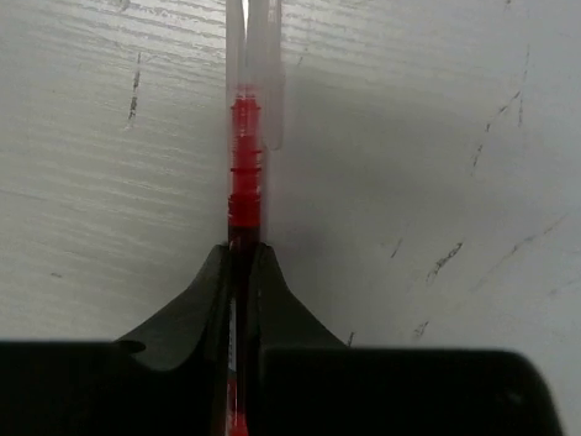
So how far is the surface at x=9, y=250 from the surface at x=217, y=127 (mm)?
It's about 77mm.
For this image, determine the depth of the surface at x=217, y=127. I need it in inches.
Its depth is about 5.5in.
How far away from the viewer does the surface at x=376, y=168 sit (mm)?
About 146mm from the camera.
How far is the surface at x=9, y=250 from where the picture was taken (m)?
0.147m or so.
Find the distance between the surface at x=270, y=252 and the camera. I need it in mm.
I'd say 141mm.
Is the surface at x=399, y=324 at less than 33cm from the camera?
yes
